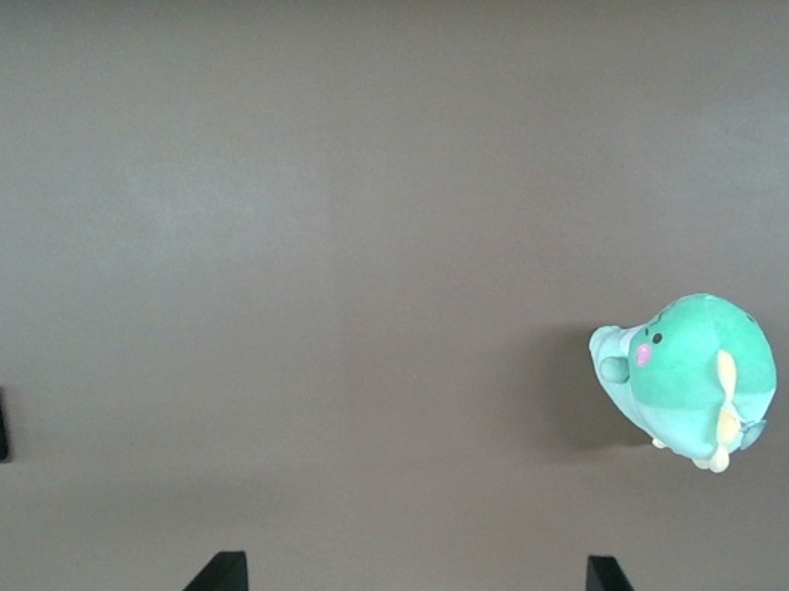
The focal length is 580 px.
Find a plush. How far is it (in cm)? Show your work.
Pixel: (690, 375)
Opposite edges: (645, 323), (758, 436)
Apparent size = √((758 - 645)² + (436 - 323)²) = 160 px
Physical size ≈ 11.3 cm
Distance = focal length · physical size / apparent size = 580 · 11.3 / 160 = 41.0 cm
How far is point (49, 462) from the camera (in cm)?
61.6
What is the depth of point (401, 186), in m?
0.562
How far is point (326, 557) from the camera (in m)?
0.624
